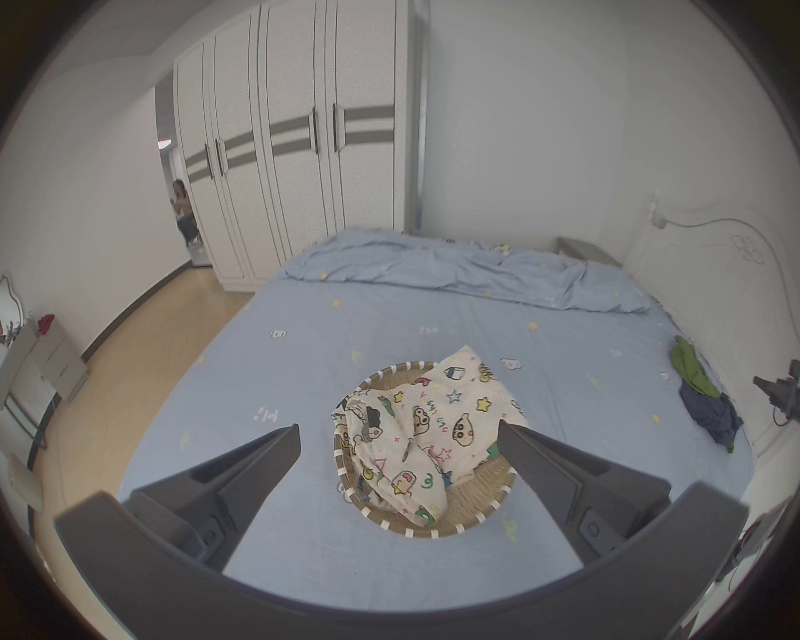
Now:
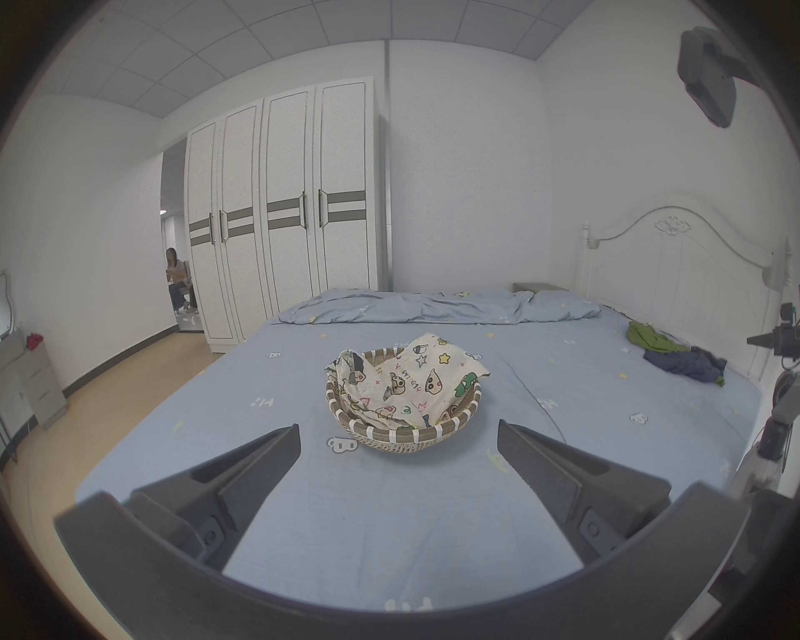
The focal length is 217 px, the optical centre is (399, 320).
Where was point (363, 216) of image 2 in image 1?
[390, 138]
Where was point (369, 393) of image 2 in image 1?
[385, 454]
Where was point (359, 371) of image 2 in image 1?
[374, 427]
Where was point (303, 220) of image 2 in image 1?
[314, 143]
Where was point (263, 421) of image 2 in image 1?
hidden
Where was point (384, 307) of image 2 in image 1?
[410, 267]
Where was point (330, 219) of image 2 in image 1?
[348, 141]
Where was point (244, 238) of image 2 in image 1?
[246, 168]
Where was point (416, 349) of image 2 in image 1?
[449, 371]
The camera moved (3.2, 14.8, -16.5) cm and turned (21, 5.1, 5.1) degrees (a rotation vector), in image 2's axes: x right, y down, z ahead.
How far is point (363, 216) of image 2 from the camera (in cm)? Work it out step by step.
In image 1: (390, 138)
Lens distortion: too large to triangulate
Depth ≈ 126.3 cm
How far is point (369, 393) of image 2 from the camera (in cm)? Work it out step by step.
In image 1: (385, 454)
Lens distortion: too large to triangulate
Depth ≈ 34.9 cm
